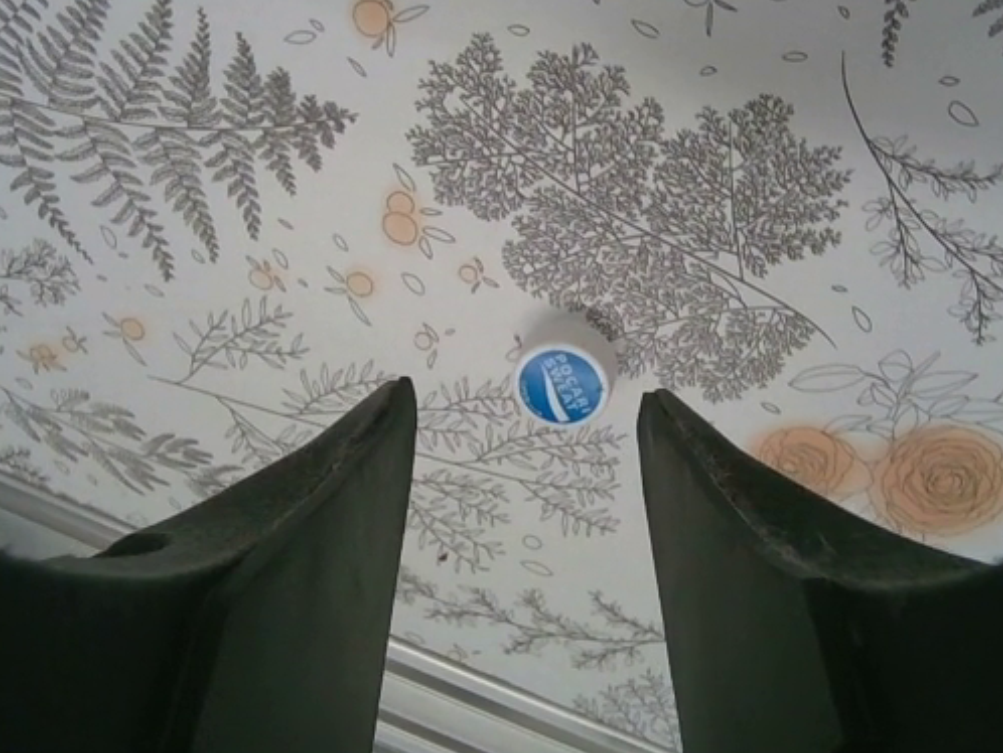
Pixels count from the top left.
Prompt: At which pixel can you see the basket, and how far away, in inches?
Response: No basket in view, so I can't say.

Prompt: Find a blue cap and give the pixel.
Response: (560, 383)

